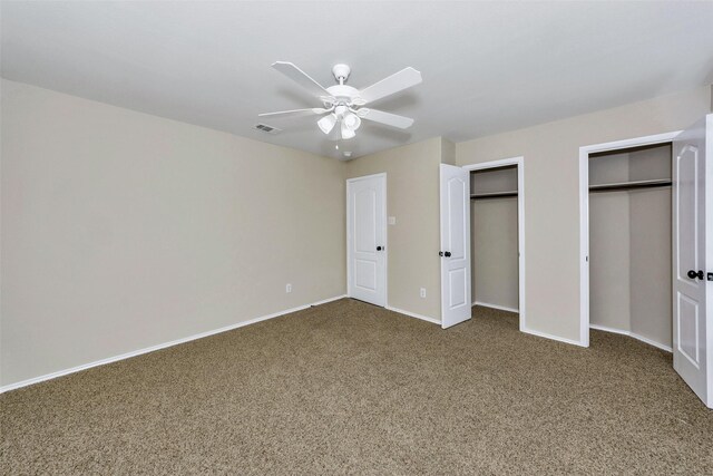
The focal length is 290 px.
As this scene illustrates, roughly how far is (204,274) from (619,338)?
15.7 ft

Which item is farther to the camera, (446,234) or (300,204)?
(300,204)

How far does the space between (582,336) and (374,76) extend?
130 inches

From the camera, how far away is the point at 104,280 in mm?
2736

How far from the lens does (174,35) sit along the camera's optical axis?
1.75 meters

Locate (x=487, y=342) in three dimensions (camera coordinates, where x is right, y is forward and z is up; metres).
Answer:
(1.43, 3.16, -1.15)

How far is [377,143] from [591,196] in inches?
109

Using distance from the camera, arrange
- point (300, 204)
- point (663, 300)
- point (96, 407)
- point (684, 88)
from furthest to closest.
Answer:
point (300, 204) > point (663, 300) > point (684, 88) > point (96, 407)

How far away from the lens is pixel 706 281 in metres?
2.03

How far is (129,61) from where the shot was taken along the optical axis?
203 cm

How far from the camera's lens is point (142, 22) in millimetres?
1649

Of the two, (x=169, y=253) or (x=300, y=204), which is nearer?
(x=169, y=253)

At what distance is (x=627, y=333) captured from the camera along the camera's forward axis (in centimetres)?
333

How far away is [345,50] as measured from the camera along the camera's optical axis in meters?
1.88

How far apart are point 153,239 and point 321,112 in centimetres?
233

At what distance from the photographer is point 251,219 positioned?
3818 millimetres

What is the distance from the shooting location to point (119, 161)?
2.81m

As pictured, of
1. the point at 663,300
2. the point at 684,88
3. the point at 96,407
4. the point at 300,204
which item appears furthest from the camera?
the point at 300,204

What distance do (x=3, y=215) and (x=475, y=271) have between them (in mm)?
5335

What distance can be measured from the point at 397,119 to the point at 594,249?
10.2 ft

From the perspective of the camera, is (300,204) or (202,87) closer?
(202,87)

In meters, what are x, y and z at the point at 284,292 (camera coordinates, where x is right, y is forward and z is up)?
(-1.05, 4.20, -0.79)

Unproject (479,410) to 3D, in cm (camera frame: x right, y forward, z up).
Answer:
(86, 202, -121)
